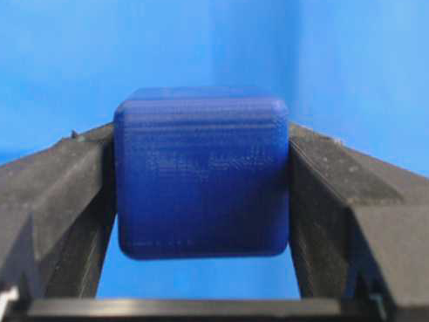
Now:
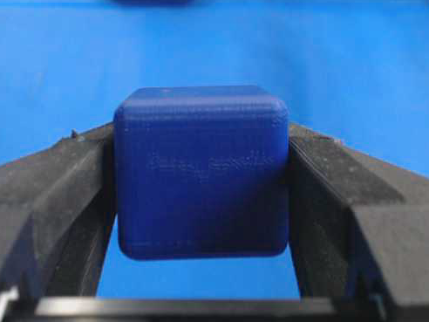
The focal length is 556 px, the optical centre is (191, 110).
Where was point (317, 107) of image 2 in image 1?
[310, 31]
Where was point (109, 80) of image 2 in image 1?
out of view
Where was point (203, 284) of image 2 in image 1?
hidden
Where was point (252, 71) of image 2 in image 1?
out of view
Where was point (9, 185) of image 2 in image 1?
on the gripper
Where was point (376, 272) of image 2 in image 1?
on the gripper
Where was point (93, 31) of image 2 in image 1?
out of view
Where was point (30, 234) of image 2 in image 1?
on the gripper
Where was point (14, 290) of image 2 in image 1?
on the gripper
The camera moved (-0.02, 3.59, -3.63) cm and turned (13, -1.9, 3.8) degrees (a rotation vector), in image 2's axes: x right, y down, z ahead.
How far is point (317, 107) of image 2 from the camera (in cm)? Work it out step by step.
Match in image 1: (310, 31)
Lens distortion: small
Without the rotation = (310, 31) rotated by (-13, 1.9, -3.8) degrees = (327, 149)
Parallax in y = 149 − 107 = 42 px
Pixels from centre = 149 − 110 = 39 px
Depth = (focal length × move down − pixels from centre × move ahead) ÷ parallax = (556 × 3.59 − 39 × (-3.63)) ÷ 42 = (1996.04 − (-141.57)) ÷ 42 = 2137.61 ÷ 42 = 50.9 cm
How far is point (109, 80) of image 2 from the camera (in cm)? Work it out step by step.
Match in image 1: out of view, so can't triangulate
Depth by eye ≈ 52.2 cm
